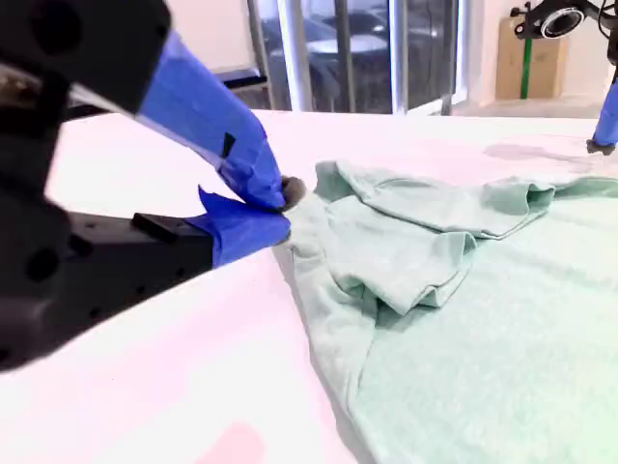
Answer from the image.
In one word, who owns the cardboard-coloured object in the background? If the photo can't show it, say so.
Unknown
Say how much deeper the spot at pixel column 577, row 270 sits than the spot at pixel column 247, row 377. (in m)
0.035
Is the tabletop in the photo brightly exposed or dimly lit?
Brightly exposed
What's the depth to the spot at pixel column 394, row 352 in m?
0.138
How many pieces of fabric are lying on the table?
One
How far does the shirt located at column 463, row 309 sit from the spot at pixel column 247, row 377 in m?
0.083
